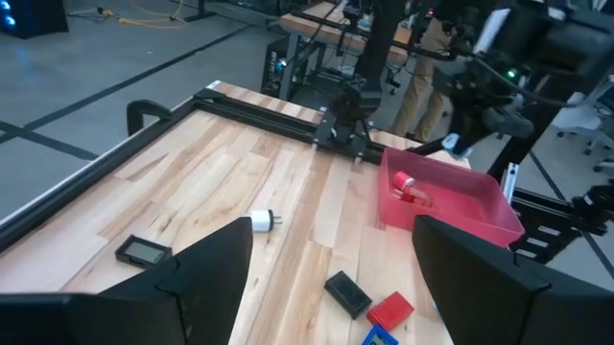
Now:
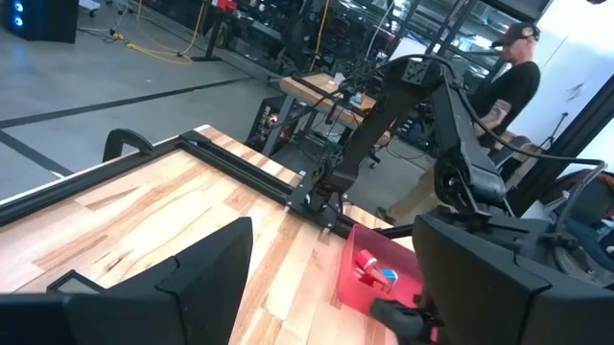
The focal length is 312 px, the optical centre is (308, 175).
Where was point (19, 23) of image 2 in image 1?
[11, 22]
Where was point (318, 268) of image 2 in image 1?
[356, 196]
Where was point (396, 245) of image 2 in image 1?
[432, 161]
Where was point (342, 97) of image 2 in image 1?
[348, 23]
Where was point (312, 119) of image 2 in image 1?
[321, 56]
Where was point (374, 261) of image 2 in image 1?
[411, 180]
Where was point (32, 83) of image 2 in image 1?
[44, 81]
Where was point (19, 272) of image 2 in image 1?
[88, 245]
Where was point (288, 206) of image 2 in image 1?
[315, 143]
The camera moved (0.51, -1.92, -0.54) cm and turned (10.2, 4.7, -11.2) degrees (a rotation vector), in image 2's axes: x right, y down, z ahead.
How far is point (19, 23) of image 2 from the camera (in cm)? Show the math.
Same point in image 1: (11, 22)
Lens distortion: small
With the camera's turn undone = (11, 22) rotated by (-10.2, -4.7, 11.2) degrees = (18, 22)
Shift in x = 18 − 19 = -1 px, too small to triangulate
Estimated depth ≈ 290.4 cm
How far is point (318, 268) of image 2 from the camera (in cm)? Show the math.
Same point in image 1: (356, 196)
Lens distortion: small
With the camera's turn undone = (356, 196) rotated by (-10.2, -4.7, 11.2) degrees = (321, 259)
Shift in y = 259 − 268 = -9 px, too small to triangulate
Estimated depth ≈ 63.1 cm
